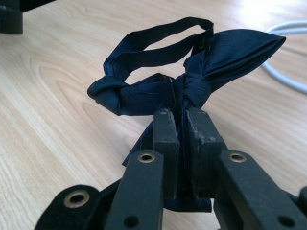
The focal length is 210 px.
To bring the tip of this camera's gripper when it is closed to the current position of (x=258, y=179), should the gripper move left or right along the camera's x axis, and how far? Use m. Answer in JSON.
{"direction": "right", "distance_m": 0.016}

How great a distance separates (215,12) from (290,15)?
0.097 meters

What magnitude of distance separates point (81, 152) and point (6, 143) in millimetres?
67

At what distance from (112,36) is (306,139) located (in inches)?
9.44

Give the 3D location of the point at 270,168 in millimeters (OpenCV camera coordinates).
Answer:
(79, 36, 137)

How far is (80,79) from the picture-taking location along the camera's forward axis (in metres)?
0.219

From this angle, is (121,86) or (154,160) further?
(121,86)

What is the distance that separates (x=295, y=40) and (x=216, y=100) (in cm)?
13.7

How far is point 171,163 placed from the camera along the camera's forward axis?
0.249 feet

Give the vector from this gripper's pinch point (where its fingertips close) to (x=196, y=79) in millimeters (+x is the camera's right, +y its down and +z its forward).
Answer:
(10, -26, 4)

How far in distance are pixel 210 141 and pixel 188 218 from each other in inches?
2.87

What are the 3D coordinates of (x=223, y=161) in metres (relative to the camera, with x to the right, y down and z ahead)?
(0.023, 0.015, 0.068)

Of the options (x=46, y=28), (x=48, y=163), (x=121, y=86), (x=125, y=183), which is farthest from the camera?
(x=46, y=28)

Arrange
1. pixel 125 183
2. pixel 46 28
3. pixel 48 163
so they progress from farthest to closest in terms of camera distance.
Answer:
pixel 46 28, pixel 48 163, pixel 125 183

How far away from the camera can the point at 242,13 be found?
28.2 centimetres

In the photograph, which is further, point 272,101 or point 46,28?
point 46,28

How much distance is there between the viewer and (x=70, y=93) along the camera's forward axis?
0.207m

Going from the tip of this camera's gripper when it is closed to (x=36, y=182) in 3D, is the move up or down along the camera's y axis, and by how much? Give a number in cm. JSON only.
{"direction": "down", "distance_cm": 4.1}

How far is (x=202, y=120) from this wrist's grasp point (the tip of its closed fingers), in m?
0.025

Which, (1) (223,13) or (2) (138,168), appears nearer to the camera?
(2) (138,168)

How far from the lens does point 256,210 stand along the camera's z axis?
0.048 metres

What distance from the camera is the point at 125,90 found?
12.2 cm

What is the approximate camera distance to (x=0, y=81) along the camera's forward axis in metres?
0.232

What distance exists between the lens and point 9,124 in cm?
18.9

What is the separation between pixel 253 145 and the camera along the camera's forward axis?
150mm

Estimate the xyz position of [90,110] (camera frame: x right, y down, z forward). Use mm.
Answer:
(-56, -4, 189)
